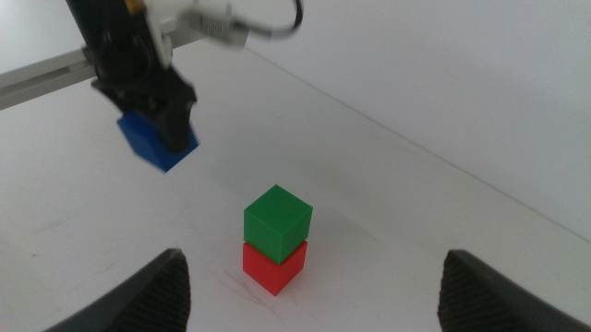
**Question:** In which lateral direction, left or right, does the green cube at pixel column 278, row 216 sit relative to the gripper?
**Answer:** Left

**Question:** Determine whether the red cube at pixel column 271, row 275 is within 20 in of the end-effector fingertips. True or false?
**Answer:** True

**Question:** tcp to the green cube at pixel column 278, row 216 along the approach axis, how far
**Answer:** Roughly 26.6 cm

